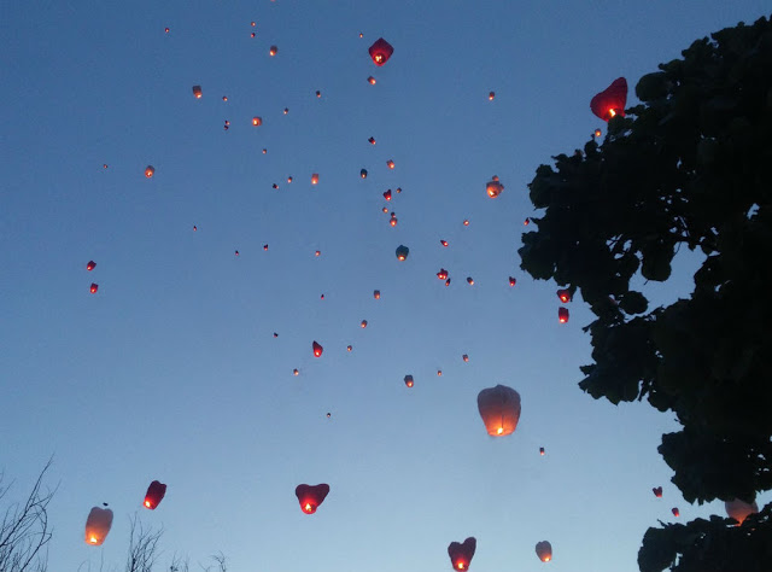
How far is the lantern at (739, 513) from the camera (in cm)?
571.1
